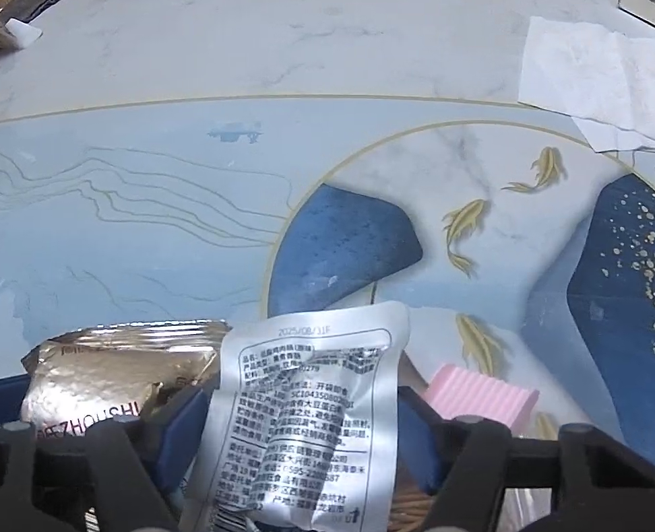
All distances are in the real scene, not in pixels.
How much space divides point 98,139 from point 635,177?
359 mm

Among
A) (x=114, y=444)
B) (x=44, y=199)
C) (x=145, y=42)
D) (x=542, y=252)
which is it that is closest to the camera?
(x=114, y=444)

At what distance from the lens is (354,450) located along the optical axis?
0.133 metres

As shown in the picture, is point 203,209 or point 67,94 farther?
point 67,94

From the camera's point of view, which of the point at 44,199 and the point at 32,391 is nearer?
the point at 32,391

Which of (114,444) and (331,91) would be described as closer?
(114,444)

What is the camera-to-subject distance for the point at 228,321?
0.754 feet

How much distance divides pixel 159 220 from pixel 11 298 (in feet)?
0.330

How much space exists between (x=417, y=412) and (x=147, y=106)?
1.024 feet

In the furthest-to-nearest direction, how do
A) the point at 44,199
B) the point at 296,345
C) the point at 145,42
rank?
the point at 145,42, the point at 44,199, the point at 296,345

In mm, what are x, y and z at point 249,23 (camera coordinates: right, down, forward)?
(-66, -214, 401)

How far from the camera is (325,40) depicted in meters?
0.369

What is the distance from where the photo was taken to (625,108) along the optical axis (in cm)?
29.7

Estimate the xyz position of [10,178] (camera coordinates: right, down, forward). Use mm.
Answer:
(-233, -67, 315)

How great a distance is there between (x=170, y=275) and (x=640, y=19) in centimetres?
48.8

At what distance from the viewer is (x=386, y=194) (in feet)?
0.878

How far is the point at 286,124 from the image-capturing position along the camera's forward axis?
0.309m

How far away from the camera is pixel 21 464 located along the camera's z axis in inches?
2.63

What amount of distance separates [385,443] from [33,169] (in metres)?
0.318

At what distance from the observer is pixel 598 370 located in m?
0.199

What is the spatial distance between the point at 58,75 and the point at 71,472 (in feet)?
1.445

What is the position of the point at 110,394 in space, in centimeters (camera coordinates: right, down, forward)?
(-7.6, 4.5, 16.1)

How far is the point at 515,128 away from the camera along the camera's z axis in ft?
0.961
